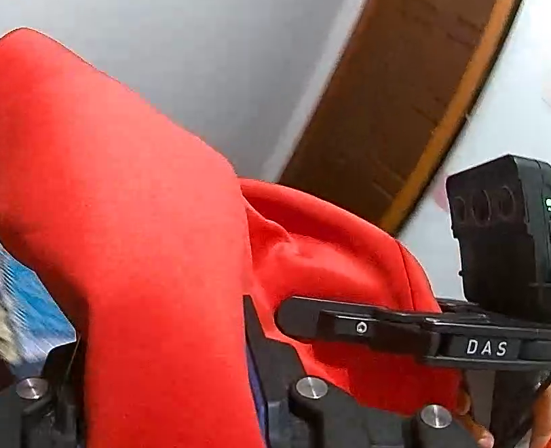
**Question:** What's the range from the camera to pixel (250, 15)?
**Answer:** 1.651 meters

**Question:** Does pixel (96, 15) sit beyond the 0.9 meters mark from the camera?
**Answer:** Yes

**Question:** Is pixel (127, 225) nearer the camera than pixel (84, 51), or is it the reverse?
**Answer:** Pixel (127, 225)

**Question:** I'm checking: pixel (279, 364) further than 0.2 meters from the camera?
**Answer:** No

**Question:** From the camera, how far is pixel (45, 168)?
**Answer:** 0.093 meters

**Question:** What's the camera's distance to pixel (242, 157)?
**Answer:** 2.208 meters

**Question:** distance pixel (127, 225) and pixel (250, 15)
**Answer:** 1.798 meters

